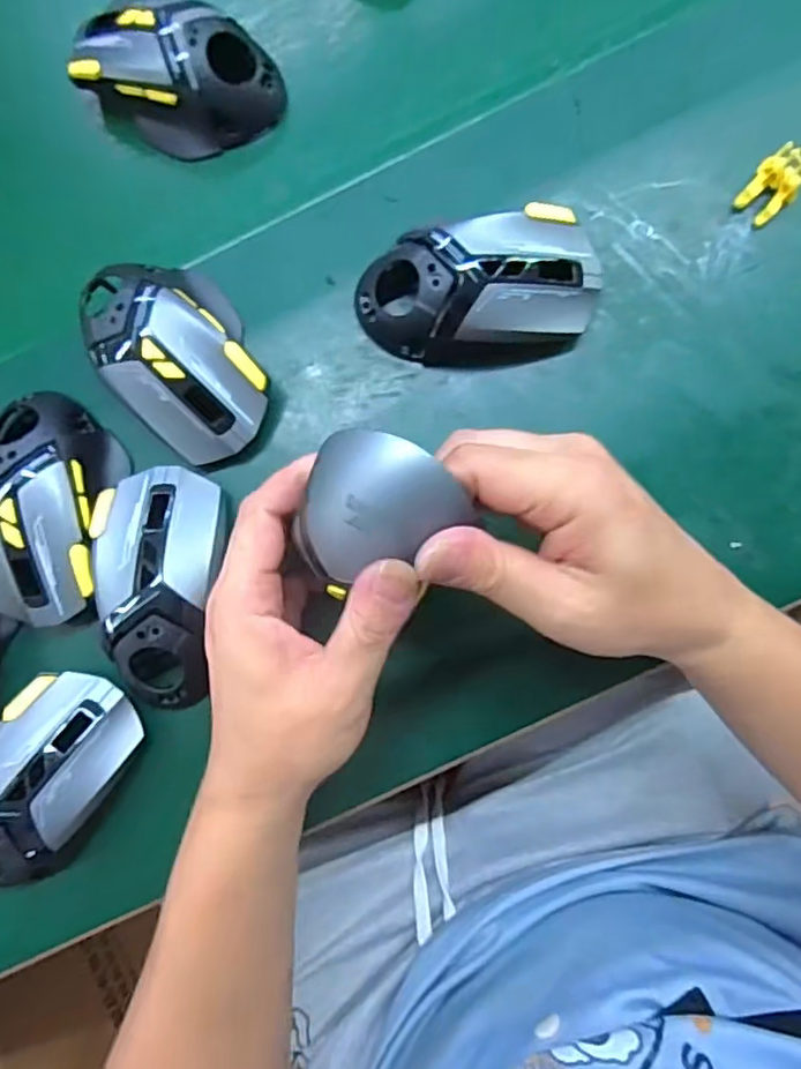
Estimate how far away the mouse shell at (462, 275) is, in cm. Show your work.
Edges: (356, 318), (599, 261)
Actual span ~ 12.5 cm
Apparent span = sqrt((599 - 356)**2 + (318 - 261)**2) = 250 px
Focal length ~ 670 px
Distance = focal length * actual span / apparent span = 670 * 12.5 / 250 = 33.5 cm
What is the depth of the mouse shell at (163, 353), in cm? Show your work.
Edges: (97, 272), (257, 438)
Actual span ~ 11.8 cm
Apparent span = sqrt((257 - 97)**2 + (438 - 272)**2) = 231 px
Distance = focal length * actual span / apparent span = 670 * 11.8 / 231 = 34.2 cm
